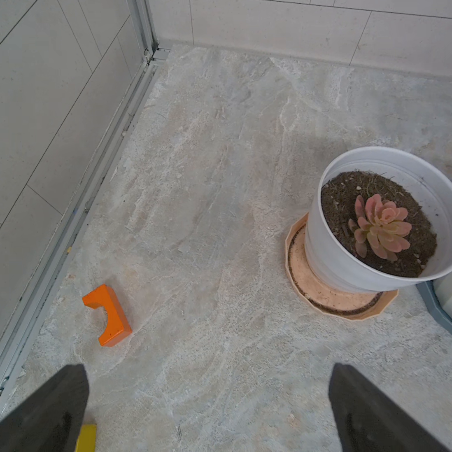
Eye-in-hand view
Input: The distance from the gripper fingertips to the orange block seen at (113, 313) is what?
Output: Distance from the claw tips to the orange block seen at (113, 313) is estimated at 9.7 in.
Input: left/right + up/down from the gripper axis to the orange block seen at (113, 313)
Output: The in-plane displacement from the gripper axis to the orange block seen at (113, 313) amounts to 4.2 in left and 5.6 in down.
